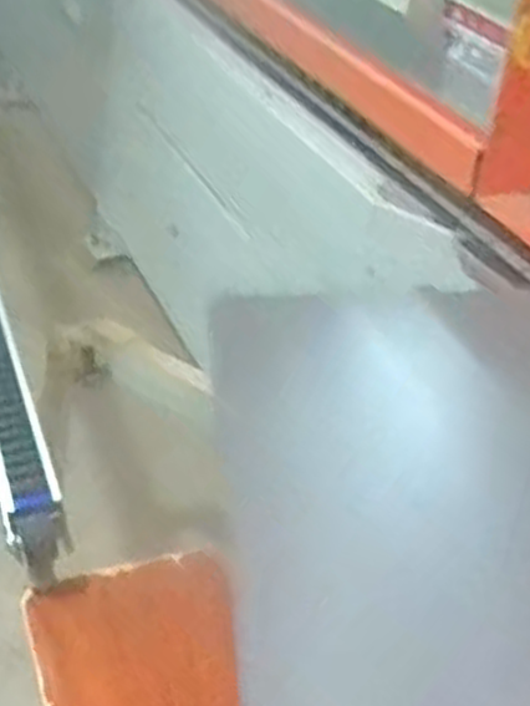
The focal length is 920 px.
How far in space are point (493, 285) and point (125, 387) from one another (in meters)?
0.80

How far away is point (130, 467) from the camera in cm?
173.0

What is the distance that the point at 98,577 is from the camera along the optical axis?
2.333 feet

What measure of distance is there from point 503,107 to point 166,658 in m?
0.68

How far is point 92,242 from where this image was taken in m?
2.66

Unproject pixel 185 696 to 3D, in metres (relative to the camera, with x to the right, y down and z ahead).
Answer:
(-0.055, 0.246, 0.634)

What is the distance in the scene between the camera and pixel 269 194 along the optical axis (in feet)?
6.32

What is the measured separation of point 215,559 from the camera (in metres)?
0.72

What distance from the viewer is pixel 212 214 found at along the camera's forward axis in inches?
76.59

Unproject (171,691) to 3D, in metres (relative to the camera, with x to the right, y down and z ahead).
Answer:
(-0.066, 0.244, 0.637)

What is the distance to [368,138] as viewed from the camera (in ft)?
4.28

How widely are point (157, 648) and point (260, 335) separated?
1.039 ft

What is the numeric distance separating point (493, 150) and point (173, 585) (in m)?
0.61

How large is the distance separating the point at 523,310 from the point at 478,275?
0.09 metres

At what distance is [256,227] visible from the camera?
6.387 feet

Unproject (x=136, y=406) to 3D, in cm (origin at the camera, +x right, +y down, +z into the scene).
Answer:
(-23.5, 9.8, 167.7)

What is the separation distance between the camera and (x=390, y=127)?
1246 mm

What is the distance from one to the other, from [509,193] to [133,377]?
0.76 m
